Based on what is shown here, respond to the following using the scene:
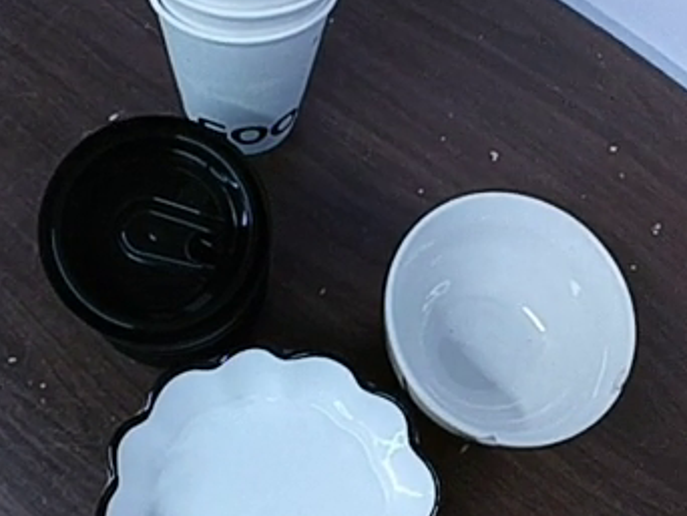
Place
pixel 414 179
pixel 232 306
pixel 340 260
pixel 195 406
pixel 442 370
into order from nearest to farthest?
pixel 232 306
pixel 195 406
pixel 442 370
pixel 340 260
pixel 414 179

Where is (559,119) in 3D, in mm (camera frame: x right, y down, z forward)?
(139, -88, 417)

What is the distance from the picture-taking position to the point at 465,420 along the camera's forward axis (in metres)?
0.268

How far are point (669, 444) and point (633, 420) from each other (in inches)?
1.07

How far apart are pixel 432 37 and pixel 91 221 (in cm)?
27.1

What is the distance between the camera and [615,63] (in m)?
0.447

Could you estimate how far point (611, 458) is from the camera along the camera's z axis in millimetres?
332

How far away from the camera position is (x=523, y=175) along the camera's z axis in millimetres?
394

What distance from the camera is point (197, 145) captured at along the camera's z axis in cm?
26.3

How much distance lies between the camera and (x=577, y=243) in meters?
0.310

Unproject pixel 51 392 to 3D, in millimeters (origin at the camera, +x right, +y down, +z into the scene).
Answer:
(-142, 66, 307)

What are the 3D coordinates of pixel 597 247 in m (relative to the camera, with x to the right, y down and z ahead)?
(0.119, -0.005, 0.306)

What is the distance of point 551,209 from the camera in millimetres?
311

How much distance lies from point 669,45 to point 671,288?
0.212m

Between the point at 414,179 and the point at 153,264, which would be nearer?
the point at 153,264

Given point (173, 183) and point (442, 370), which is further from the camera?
point (442, 370)

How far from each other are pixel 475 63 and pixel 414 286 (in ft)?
0.634

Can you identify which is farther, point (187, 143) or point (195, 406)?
point (195, 406)

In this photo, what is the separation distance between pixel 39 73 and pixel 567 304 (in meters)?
0.331

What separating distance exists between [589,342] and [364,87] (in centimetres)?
20.2

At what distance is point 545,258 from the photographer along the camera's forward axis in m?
0.319

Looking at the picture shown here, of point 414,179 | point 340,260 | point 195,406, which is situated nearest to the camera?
point 195,406

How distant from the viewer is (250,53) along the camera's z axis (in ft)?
0.915
